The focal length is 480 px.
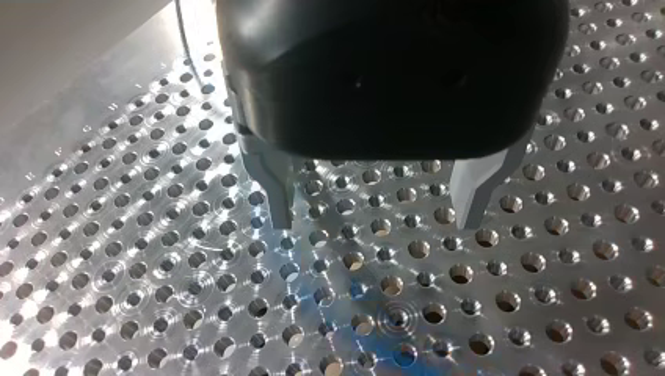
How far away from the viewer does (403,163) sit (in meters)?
0.227

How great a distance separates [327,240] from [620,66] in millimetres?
171

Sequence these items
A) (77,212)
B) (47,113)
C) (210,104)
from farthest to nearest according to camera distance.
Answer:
(47,113) > (210,104) > (77,212)

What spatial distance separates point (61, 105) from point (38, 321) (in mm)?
146

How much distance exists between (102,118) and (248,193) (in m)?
0.118

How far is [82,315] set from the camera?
0.215 meters

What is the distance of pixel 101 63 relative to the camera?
31.6 centimetres

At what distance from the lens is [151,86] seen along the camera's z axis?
0.294m

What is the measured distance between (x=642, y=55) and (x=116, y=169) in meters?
0.280

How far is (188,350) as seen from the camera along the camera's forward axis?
7.78 inches

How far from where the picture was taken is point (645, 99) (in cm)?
22.4

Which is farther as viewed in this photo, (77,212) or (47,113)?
(47,113)

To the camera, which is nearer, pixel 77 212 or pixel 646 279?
pixel 646 279

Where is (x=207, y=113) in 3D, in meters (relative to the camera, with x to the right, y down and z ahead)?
(-0.074, -0.051, 0.273)

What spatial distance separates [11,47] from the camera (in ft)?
1.146

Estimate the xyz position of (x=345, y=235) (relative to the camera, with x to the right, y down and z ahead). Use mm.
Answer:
(4, 15, 215)

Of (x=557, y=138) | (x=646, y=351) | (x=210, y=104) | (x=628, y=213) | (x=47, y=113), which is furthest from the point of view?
(x=47, y=113)

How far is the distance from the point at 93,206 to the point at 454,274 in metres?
0.185

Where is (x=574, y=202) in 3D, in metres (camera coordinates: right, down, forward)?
(0.100, 0.000, 0.201)

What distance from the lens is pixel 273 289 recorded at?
20.5 cm

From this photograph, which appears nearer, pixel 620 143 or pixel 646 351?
pixel 646 351

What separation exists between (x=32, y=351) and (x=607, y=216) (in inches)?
9.91

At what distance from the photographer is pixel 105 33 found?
1.104 feet
